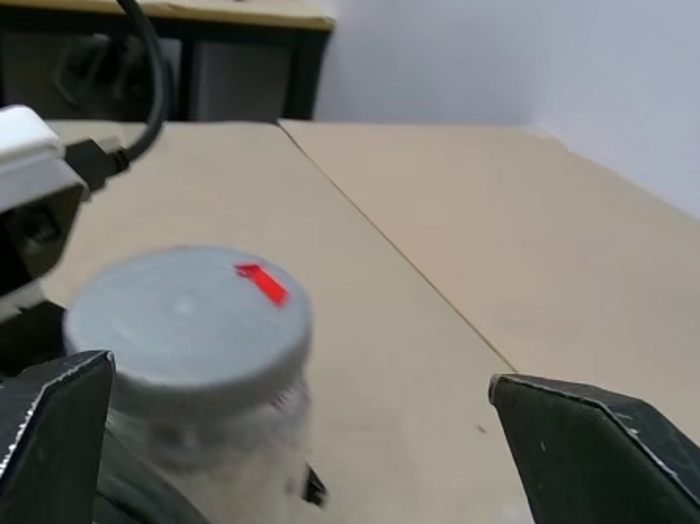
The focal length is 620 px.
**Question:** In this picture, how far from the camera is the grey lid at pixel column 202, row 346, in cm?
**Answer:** 12.9 centimeters from the camera.

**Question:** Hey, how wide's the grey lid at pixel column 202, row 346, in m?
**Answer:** My estimate is 0.053 meters.

